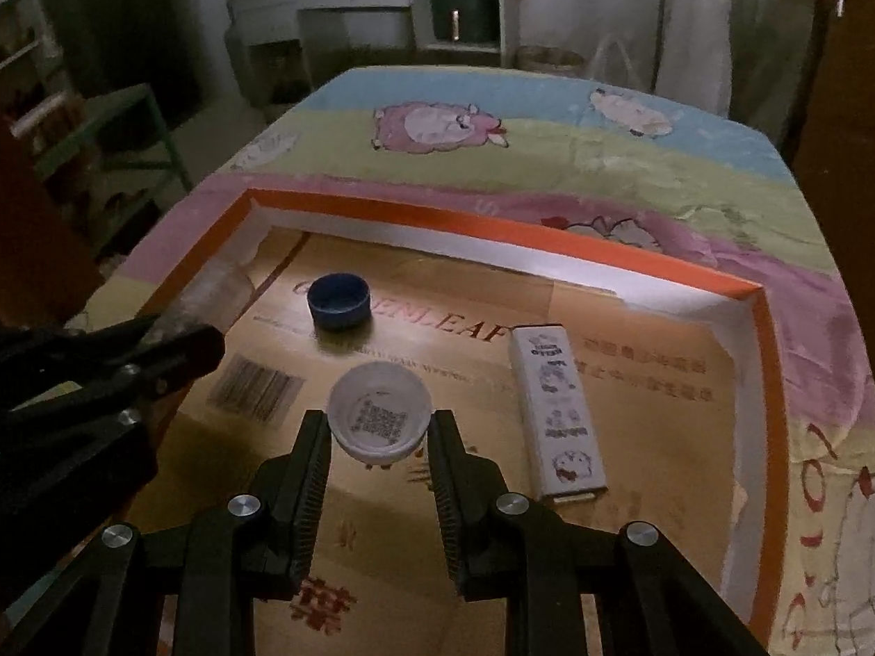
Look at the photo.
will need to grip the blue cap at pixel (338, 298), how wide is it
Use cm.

2.9 centimeters.

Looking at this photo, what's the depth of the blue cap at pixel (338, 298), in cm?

20.7 centimeters.

